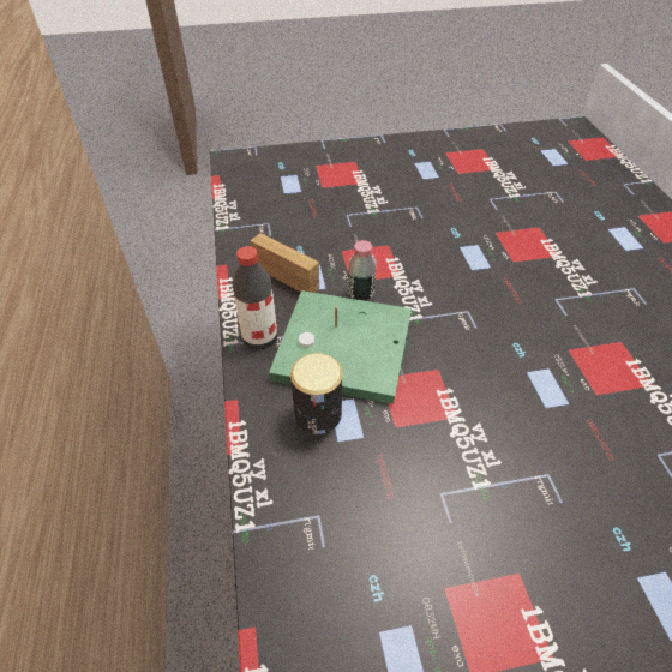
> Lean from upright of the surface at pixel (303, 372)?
90°
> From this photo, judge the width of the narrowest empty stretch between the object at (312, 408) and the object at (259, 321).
128 millimetres
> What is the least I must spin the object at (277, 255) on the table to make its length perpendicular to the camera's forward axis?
37°
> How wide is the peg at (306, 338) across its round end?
27 millimetres
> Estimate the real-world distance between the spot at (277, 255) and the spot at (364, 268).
172 millimetres
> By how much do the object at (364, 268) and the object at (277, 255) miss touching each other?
57 millimetres
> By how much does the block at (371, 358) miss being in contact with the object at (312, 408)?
10 millimetres
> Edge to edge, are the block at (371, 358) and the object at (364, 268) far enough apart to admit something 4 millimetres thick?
yes
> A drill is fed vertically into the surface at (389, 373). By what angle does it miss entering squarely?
0°
